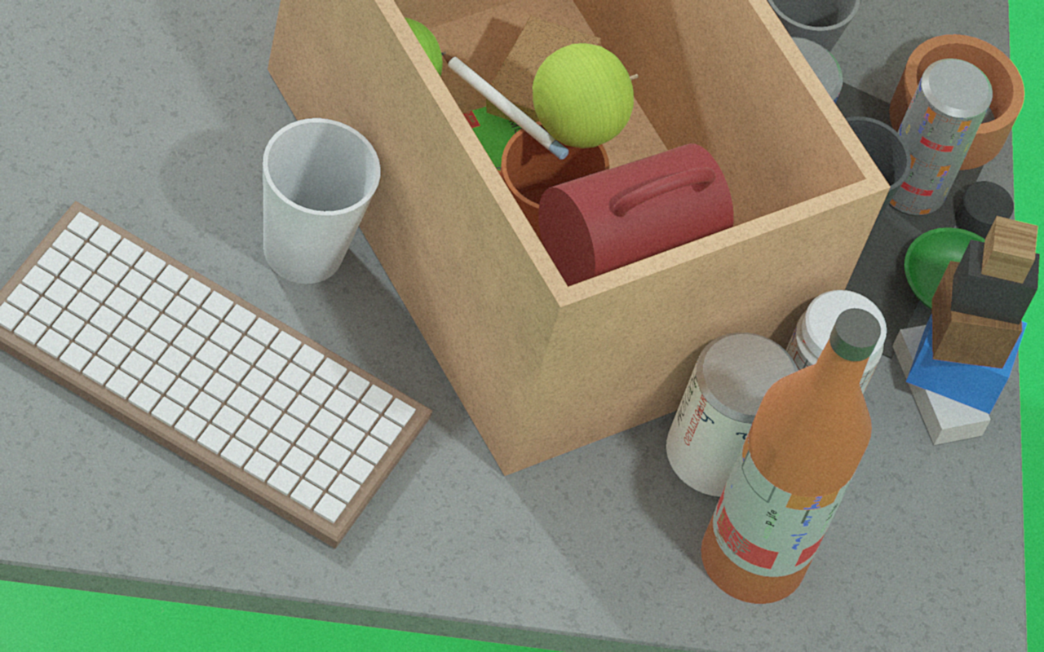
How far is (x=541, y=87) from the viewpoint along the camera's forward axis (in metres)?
2.590

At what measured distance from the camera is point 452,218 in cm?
255.6

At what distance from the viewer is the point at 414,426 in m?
2.619

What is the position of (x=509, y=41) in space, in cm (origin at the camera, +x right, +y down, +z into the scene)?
(-1.0, -21.6, 282.8)

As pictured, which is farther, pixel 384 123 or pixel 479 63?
pixel 479 63

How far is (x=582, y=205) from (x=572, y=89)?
0.091m

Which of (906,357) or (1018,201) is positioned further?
(1018,201)

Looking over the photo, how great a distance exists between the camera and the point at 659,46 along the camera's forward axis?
2755 millimetres

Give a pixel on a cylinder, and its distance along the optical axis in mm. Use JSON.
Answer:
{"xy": [983, 207], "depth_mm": 2792}

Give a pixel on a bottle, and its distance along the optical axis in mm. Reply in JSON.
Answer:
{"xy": [793, 469], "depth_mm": 2457}

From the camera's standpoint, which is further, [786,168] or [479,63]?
[479,63]

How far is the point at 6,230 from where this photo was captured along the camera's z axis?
2666 millimetres

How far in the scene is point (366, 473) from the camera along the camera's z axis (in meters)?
2.588

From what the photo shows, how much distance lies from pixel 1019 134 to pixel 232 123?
1.488 meters

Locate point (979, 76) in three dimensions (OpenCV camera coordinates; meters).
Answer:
(0.334, -0.182, 2.719)

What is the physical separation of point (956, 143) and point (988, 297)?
0.177 m

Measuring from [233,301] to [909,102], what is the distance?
1.790 ft

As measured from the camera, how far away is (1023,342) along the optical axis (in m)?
3.884

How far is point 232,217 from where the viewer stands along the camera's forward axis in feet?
8.875
